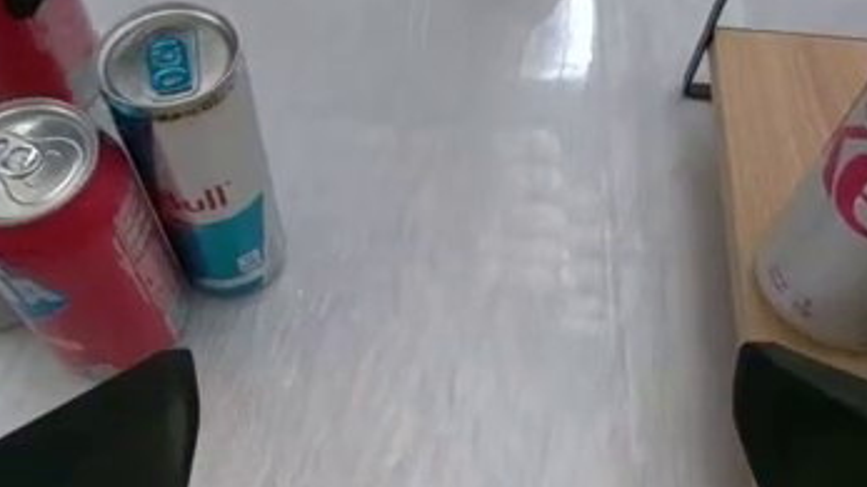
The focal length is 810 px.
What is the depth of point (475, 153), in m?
0.432
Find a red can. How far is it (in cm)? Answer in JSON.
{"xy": [51, 208], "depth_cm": 26.8}
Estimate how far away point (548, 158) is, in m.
0.429
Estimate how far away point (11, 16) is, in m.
0.319
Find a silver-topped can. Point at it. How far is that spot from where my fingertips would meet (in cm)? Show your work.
Where the fingertips would meet: at (462, 396), depth ≈ 10.9 cm
Silver-topped can: at (173, 73), depth ≈ 28.3 cm
Forward = object depth − fingertip depth = 28.3 − 10.9 = 17.4 cm
Right of the fingertips ≈ -8.4 cm
Down from the fingertips ≈ -8.3 cm
Distance = √(forward² + right² + down²) = √(17.4² + (-8.4)² + (-8.3)²) = 21.0 cm
